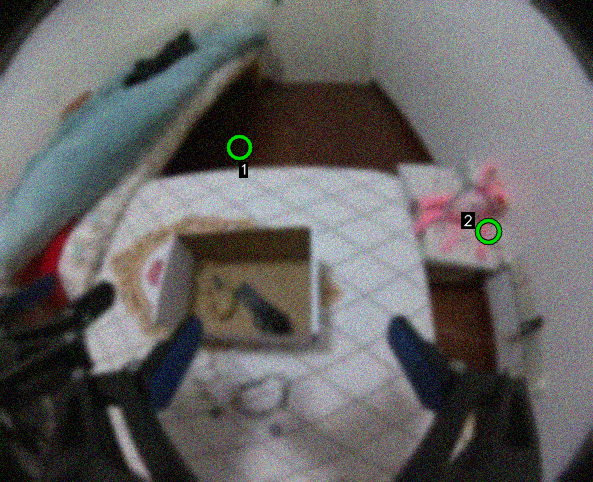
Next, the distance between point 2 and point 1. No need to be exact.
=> approx. 129 centimeters
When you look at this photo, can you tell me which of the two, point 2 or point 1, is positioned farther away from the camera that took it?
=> point 1
